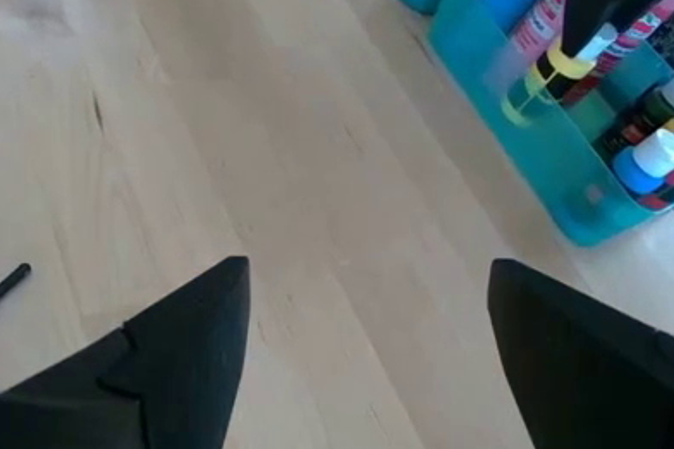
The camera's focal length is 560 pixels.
- Relative to my fingertips, how far to the side is the white cap near 661,153? A rough figure will do.
- right by 211 mm
- What is the depth gap between the gripper fingertips and the white cap near 661,153, along the approach direction only? A rough figure will do.
- 255 mm
